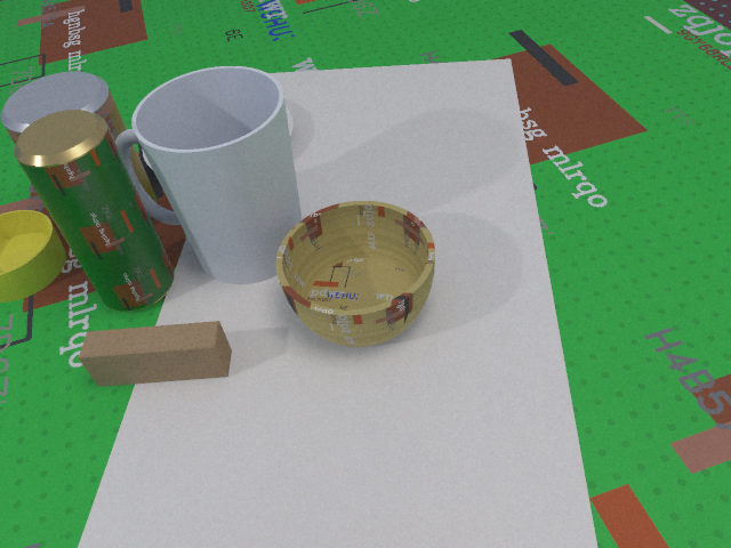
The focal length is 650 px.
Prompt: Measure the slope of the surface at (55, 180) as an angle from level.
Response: about 90 degrees

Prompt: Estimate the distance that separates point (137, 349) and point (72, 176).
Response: about 0.107 m

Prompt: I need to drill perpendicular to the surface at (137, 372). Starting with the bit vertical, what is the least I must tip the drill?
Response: about 90 degrees

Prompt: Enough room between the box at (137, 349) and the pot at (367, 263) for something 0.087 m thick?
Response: no

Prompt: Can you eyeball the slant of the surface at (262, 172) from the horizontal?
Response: about 87 degrees

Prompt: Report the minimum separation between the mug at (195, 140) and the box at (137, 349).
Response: about 0.056 m

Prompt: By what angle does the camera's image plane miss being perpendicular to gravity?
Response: about 43 degrees

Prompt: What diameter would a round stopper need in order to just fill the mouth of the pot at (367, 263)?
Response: about 0.092 m

